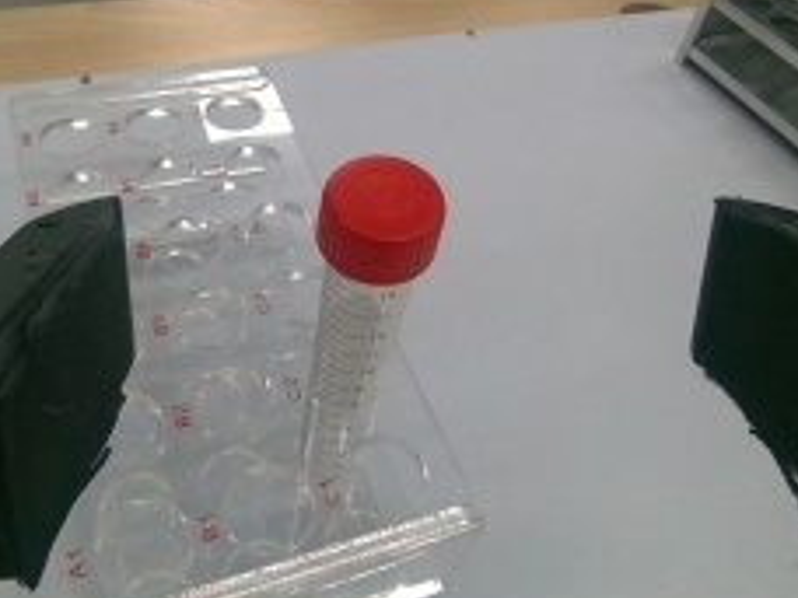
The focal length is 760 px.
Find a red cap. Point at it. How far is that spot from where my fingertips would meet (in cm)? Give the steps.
Where the fingertips would meet: at (403, 244), depth ≈ 11.2 cm
Red cap: at (379, 222), depth ≈ 12.3 cm
Forward = object depth − fingertip depth = 12.3 − 11.2 = 1.1 cm
Right of the fingertips ≈ -0.3 cm
Down from the fingertips ≈ -0.3 cm
Total distance = √(forward² + right² + down²) = √(1.1² + (-0.3)² + (-0.3)²) = 1.2 cm
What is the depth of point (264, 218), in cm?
20.2
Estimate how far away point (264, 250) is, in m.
0.20
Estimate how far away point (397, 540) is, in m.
0.14
